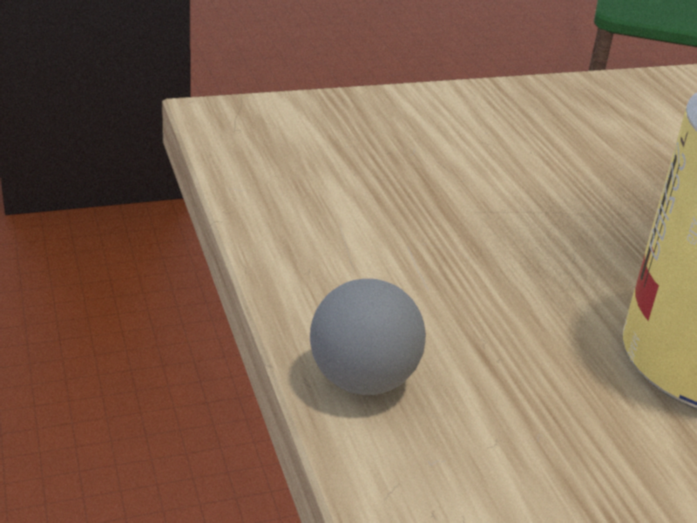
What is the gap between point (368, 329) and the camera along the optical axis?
0.366 meters

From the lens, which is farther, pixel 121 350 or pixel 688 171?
pixel 121 350

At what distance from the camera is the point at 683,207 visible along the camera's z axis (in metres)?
0.370

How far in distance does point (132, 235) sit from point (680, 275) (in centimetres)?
184.3

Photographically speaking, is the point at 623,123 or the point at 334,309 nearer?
the point at 334,309

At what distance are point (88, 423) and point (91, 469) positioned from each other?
10.3 centimetres

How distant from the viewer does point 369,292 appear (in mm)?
373

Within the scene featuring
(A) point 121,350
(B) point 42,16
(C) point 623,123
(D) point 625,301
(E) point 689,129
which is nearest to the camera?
(E) point 689,129

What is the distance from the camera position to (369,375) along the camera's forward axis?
369 mm

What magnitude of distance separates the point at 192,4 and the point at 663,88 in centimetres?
273.1

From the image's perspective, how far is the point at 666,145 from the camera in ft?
1.919

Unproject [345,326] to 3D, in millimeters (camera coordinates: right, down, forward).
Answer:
(-1, 23, 368)

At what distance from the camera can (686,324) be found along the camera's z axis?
15.05 inches

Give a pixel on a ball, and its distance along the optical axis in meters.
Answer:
(368, 336), 0.365 meters

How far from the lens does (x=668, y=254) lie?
0.382m

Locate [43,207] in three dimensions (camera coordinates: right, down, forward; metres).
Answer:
(-0.631, -0.111, 2.171)

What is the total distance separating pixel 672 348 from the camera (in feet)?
1.282

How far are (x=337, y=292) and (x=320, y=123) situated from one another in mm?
214
